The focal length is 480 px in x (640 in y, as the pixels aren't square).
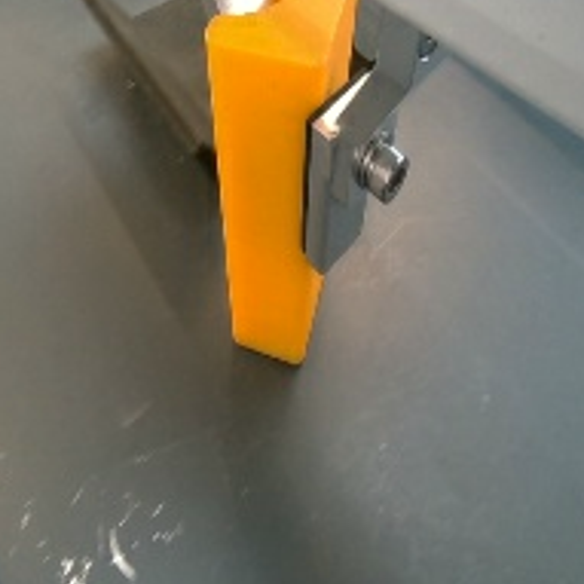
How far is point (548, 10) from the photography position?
0.06 metres

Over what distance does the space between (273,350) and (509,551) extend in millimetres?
96

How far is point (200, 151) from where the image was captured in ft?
0.61

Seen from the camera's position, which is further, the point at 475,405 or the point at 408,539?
the point at 475,405

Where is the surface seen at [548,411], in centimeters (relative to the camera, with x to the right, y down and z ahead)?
(9.8, 3.4, 18.5)

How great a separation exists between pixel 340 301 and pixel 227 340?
0.05 m

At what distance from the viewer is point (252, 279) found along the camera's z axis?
0.17m

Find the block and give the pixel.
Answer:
(282,175)

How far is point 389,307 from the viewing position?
202 mm

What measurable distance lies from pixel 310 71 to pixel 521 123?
188 millimetres

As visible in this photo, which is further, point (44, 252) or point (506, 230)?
point (506, 230)

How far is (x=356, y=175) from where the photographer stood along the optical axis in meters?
0.12

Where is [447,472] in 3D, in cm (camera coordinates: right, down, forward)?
(5.6, 4.9, 17.2)

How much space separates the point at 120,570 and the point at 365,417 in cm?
9.3

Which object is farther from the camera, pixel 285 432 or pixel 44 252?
pixel 44 252

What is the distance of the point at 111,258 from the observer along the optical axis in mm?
204

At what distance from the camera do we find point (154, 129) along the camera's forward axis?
0.787ft

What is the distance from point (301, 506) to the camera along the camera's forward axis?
0.16 meters
